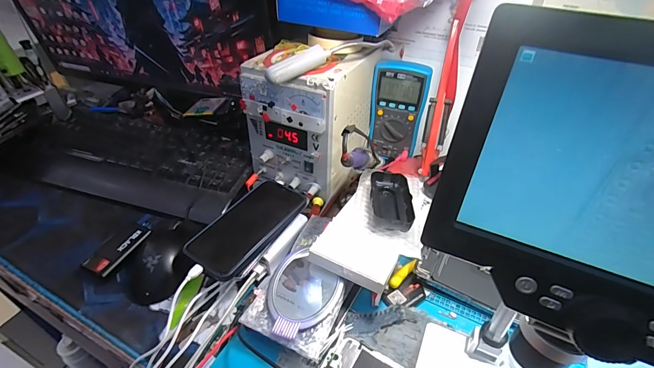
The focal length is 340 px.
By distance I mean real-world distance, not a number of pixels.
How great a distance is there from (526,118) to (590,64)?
1.14 inches

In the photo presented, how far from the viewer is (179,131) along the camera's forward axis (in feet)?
2.154

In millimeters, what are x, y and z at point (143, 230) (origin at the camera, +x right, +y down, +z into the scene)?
(-267, 68, 496)

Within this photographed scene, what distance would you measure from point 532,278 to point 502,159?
6.4 cm

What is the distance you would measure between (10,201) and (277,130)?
48.6 cm

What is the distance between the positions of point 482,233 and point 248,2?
0.502 m

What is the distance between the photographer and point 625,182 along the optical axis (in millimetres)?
143

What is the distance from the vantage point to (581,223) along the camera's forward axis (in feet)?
0.507

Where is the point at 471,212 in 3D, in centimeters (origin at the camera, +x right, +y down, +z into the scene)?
(7.4, 1.5, 17.5)

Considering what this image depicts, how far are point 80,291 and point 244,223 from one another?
22.5 cm

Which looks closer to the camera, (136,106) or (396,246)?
(396,246)

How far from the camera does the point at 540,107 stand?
148 millimetres

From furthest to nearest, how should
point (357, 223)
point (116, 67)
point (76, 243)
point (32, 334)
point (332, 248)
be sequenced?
point (32, 334) > point (116, 67) > point (76, 243) > point (357, 223) > point (332, 248)

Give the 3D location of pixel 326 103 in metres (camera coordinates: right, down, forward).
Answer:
(-0.001, -0.103, 0.436)

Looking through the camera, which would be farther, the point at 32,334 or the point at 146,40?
the point at 32,334

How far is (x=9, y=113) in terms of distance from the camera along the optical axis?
620 millimetres

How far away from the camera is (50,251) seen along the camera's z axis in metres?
0.486

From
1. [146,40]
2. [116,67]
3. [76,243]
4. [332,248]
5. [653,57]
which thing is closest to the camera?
[653,57]

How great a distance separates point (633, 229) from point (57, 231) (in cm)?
65.1

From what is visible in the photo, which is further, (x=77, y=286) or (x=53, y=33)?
(x=53, y=33)

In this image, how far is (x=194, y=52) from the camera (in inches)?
24.78

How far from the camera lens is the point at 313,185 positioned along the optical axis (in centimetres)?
52.7

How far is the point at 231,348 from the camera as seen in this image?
0.377m
